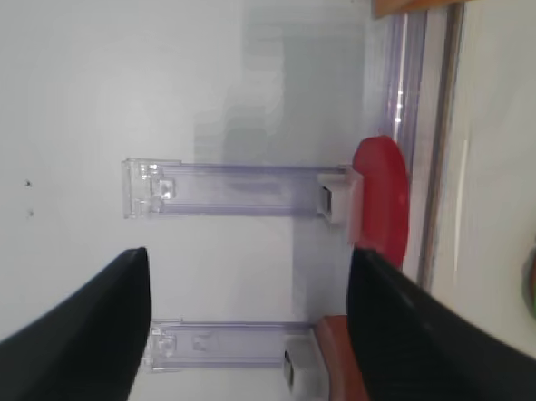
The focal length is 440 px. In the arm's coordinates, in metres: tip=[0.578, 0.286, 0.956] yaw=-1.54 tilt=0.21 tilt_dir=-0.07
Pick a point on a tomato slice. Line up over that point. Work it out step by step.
Tomato slice: at (384, 198)
Spot straight below the gripper: (240, 162)
Error right in the image ~ 0.073 m
Error up in the image ~ -0.009 m
Image right, in the arm's axes = (cos(yaw), sin(yaw)) = (cos(-1.54), sin(-1.54)) = (0.031, -1.000)
Image up, in the arm's axes = (-sin(yaw), cos(yaw)) = (1.000, 0.031)
Move = error right * image right + error up * image up = 0.073 * (0.031, -1.000) + (-0.009) * (1.000, 0.031) = (-0.007, -0.073) m
Goal = tip + move = (0.578, 0.286) + (-0.007, -0.073) = (0.571, 0.213) m
Distance to move = sqrt((-0.007)**2 + (-0.073)**2) = 0.073 m
Lined up before the move (within 0.02 m)? 0.073 >= 0.02, so no
